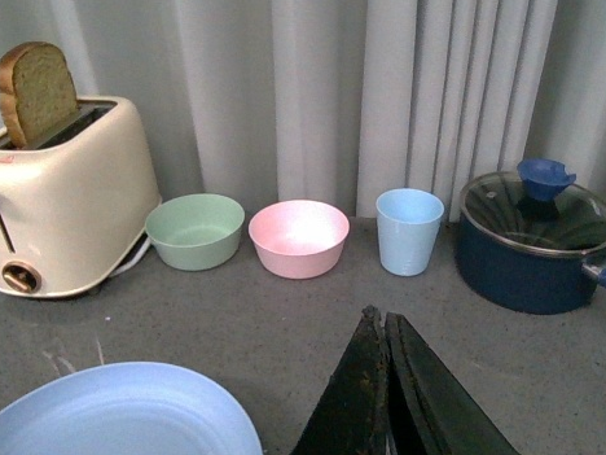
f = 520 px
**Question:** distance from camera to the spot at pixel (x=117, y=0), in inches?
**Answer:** 24.4

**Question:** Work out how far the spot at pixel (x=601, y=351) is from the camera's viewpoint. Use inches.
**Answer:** 19.3

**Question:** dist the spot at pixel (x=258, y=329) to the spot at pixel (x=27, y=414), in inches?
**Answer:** 8.3

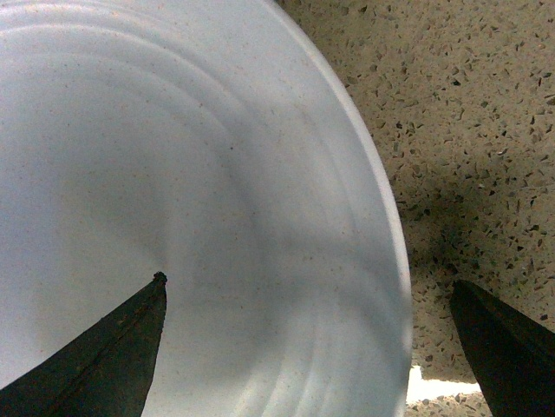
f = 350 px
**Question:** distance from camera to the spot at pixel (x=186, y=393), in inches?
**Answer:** 4.5

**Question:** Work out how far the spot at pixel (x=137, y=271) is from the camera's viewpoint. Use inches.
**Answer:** 4.4

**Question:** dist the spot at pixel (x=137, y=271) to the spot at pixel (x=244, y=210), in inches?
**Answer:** 1.6

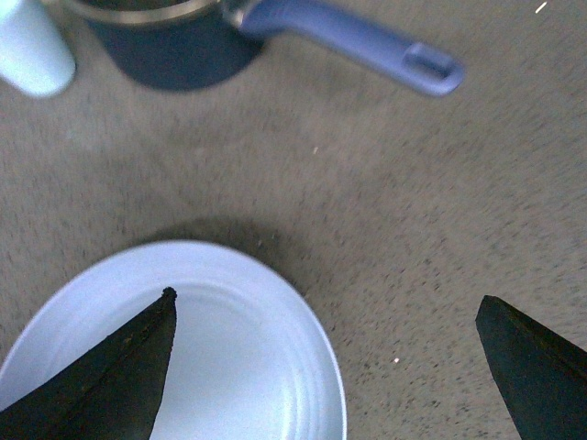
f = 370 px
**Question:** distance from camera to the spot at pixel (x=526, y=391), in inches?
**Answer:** 3.3

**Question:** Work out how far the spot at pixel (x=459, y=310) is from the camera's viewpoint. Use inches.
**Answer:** 10.4

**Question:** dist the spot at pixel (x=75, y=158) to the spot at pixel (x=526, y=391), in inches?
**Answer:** 13.8

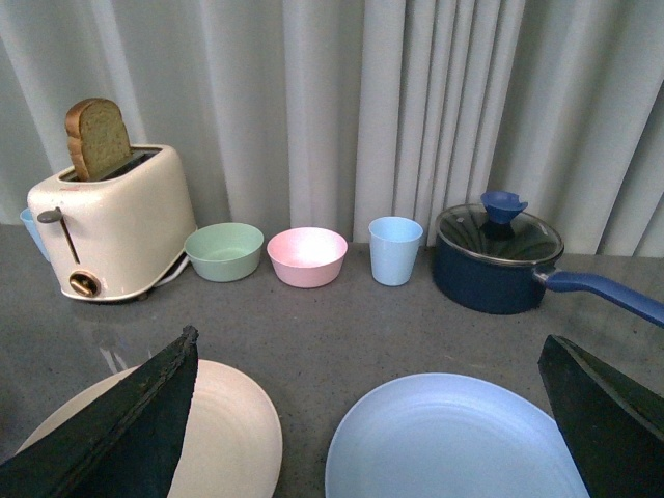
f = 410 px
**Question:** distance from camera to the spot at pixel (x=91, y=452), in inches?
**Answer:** 2.4

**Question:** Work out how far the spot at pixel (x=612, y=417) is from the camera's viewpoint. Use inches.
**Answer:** 3.1

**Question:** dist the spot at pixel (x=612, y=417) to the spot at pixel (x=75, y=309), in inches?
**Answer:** 24.6

